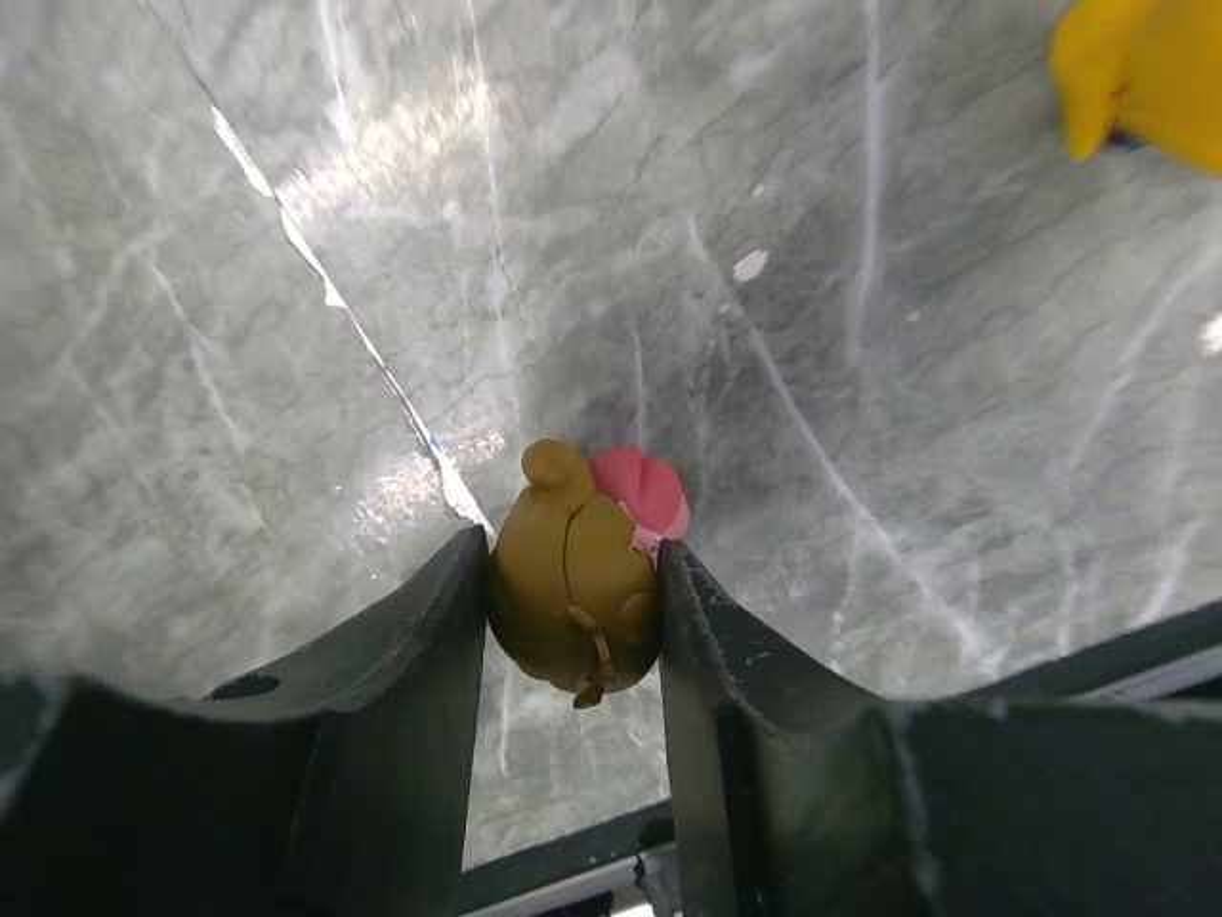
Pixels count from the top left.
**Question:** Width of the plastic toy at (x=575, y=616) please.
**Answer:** Around 3.1 centimeters

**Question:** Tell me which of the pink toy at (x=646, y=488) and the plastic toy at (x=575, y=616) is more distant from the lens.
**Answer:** The pink toy

